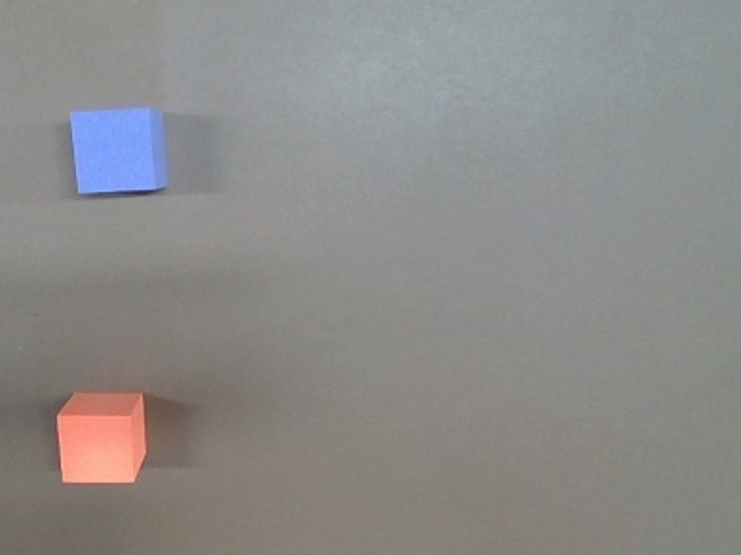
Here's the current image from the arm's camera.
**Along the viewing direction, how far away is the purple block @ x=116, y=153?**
About 54.8 centimetres

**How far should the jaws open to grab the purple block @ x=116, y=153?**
About 6.8 centimetres

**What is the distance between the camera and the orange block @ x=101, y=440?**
About 60.9 centimetres

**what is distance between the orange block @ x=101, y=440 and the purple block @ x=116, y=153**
About 23.2 centimetres

